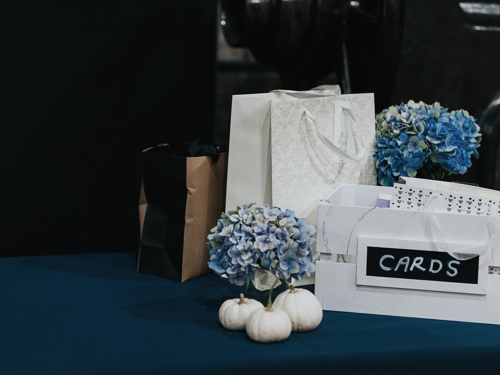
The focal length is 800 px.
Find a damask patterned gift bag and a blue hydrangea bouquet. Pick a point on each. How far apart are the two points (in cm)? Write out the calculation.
Damask patterned gift bag: pixel (299, 147), depth ~ 139.2 cm
Blue hydrangea bouquet: pixel (261, 244), depth ~ 117.3 cm
Offset in the image plane ~ 16.3 cm
Depth offset = 139.2 - 117.3 = 21.9 cm
Distance = sqrt(offset in the image plane**2 + depth offset**2) = sqrt(16.3**2 + 21.9**2) = 27.3 cm
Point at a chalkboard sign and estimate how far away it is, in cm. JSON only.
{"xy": [421, 265], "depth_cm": 123.8}
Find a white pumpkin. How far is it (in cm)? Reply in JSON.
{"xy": [300, 308], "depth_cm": 117.3}
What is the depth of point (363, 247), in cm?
125.3
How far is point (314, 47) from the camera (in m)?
1.792
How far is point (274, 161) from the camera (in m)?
1.358
